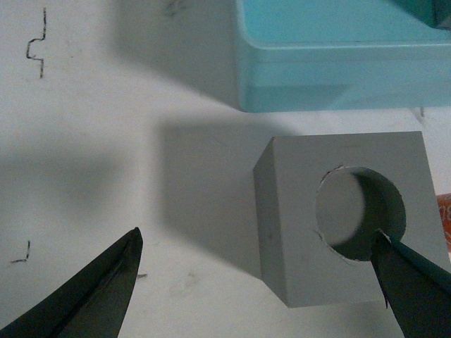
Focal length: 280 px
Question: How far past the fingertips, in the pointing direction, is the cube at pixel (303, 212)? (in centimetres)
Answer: Roughly 4.1 centimetres.

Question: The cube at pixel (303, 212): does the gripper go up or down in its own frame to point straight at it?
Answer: Down.

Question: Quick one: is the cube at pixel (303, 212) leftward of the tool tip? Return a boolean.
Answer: False

